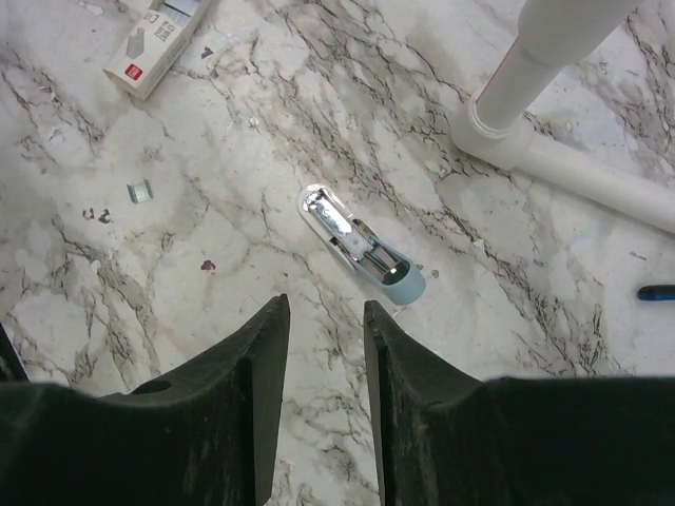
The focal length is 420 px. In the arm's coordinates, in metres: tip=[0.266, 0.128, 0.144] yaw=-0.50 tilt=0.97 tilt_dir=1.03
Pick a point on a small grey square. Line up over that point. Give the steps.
Small grey square: pixel (139, 192)
Spot straight below the gripper: (324, 305)
Gap right in the image ~ -0.126 m
Gap up in the image ~ 0.080 m
Image right, in the arm's axes = (cos(yaw), sin(yaw)) = (cos(-0.50), sin(-0.50)) = (0.878, -0.479)
Image up, in the arm's axes = (-sin(yaw), cos(yaw)) = (0.479, 0.878)
Move = gap right * image right + gap up * image up = -0.126 * (0.878, -0.479) + 0.080 * (0.479, 0.878) = (-0.072, 0.131) m
New position = tip + move = (0.266, 0.128) + (-0.072, 0.131) = (0.194, 0.259) m
Distance to move = sqrt((-0.072)**2 + 0.131**2) = 0.149 m
Lined up before the move (within 0.02 m)? 0.149 >= 0.02, so no
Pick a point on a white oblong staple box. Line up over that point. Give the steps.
White oblong staple box: pixel (158, 39)
Spot straight below the gripper: (324, 305)
Gap right in the image ~ -0.108 m
Gap up in the image ~ 0.178 m
Image right, in the arm's axes = (cos(yaw), sin(yaw)) = (cos(-0.50), sin(-0.50)) = (0.878, -0.479)
Image up, in the arm's axes = (-sin(yaw), cos(yaw)) = (0.479, 0.878)
Move = gap right * image right + gap up * image up = -0.108 * (0.878, -0.479) + 0.178 * (0.479, 0.878) = (-0.010, 0.208) m
New position = tip + move = (0.266, 0.128) + (-0.010, 0.208) = (0.256, 0.336) m
Distance to move = sqrt((-0.010)**2 + 0.208**2) = 0.208 m
Lined up before the move (within 0.02 m)? 0.208 >= 0.02, so no
